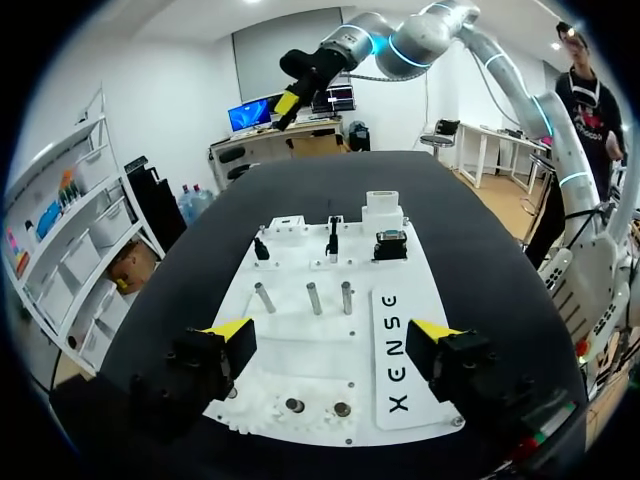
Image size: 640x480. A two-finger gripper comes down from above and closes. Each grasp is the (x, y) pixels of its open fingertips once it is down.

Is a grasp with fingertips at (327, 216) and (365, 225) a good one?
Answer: No

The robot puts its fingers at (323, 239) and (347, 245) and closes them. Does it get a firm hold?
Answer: Yes

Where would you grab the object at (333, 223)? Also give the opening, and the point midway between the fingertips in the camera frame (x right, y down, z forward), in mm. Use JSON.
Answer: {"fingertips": [[324, 240], [345, 240]], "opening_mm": 29, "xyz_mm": [7, -6, 292]}

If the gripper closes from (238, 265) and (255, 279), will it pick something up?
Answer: No

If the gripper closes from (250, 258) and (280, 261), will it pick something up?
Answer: Yes

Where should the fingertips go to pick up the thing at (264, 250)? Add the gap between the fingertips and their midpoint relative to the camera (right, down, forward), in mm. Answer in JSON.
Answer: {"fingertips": [[251, 263], [277, 254]], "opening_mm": 38, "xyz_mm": [-87, 19, 271]}

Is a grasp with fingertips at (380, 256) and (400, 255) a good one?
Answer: No

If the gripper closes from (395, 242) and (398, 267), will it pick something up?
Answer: Yes

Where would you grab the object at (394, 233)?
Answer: [[364, 256], [414, 253]]

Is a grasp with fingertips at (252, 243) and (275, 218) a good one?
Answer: No

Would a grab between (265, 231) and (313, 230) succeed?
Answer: Yes

